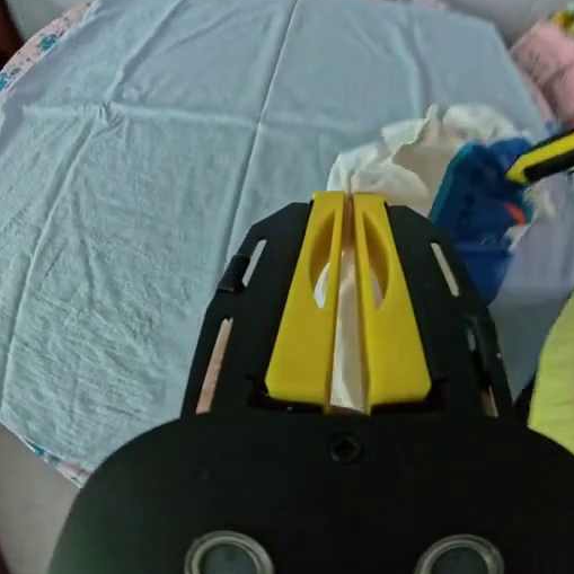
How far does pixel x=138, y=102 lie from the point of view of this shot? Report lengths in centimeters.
51.0 centimeters.
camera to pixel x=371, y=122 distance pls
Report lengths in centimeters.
49.3 centimeters.
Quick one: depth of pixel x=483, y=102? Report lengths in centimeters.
51.6 centimeters.
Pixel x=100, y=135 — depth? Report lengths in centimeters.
48.8 centimeters.
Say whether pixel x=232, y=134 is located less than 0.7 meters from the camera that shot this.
Yep.
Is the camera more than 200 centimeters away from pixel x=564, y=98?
Nope.
